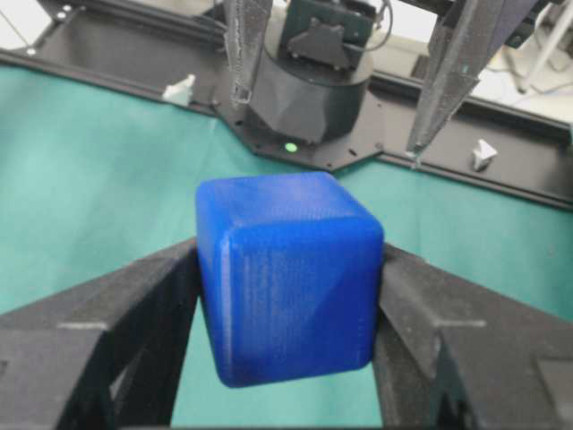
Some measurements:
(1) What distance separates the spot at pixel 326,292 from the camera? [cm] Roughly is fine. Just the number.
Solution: 13
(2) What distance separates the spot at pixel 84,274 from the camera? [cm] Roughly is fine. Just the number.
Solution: 47
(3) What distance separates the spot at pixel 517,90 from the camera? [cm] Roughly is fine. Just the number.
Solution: 176
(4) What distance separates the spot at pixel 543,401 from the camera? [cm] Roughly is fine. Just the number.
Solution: 8
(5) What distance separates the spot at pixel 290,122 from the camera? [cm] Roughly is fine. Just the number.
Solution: 58
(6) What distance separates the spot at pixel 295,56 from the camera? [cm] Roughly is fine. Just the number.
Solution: 56
